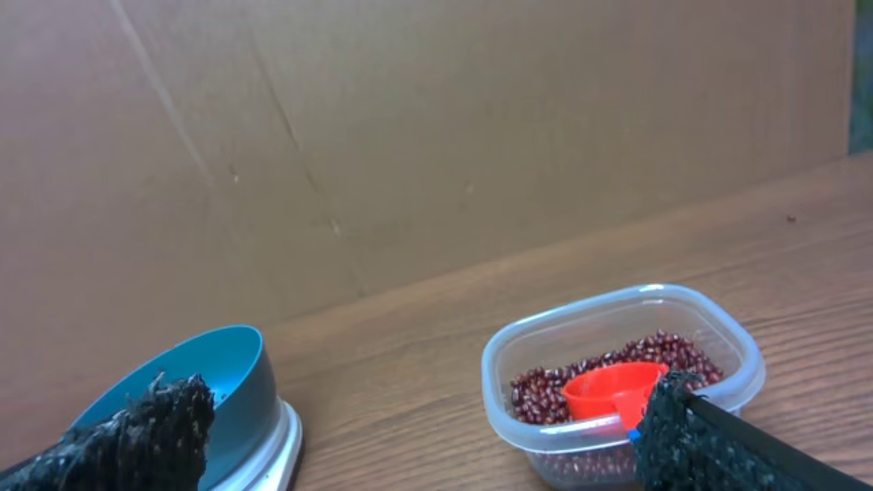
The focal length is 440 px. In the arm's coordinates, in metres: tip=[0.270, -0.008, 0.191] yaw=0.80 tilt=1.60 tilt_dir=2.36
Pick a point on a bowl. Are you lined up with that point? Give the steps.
Bowl: pixel (223, 355)
Going straight down, the gripper lands: below the image
Offset right in the image: about -0.265 m
Offset up in the image: about 0.286 m
Image right, in the arm's axes = (cos(yaw), sin(yaw)) = (cos(0.80), sin(0.80)) = (0.697, 0.717)
Image up, in the arm's axes = (-sin(yaw), cos(yaw)) = (-0.717, 0.697)
Move = offset right * image right + offset up * image up = -0.265 * (0.697, 0.717) + 0.286 * (-0.717, 0.697) = (-0.390, 0.009) m
New position = tip + move = (0.270, -0.008) + (-0.390, 0.009) = (-0.120, 0.001) m
Distance to move = sqrt((-0.390)^2 + 0.009^2) = 0.390 m
Lined up (within 0.02 m)? 0.390 >= 0.02, so no
